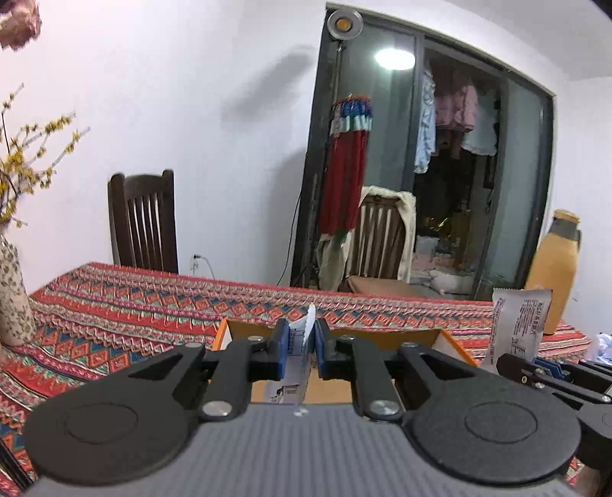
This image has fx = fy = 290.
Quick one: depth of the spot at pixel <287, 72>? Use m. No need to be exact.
1.6 metres

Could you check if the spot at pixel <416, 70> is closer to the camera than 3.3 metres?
yes

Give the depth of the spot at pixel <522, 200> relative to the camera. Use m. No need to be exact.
2.0 metres

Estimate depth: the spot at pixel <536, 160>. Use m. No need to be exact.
1.9 metres

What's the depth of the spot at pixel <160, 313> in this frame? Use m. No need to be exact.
0.5 metres

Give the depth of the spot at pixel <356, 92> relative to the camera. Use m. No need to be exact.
1.8 metres

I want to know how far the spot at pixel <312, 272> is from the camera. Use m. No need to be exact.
1.9 metres

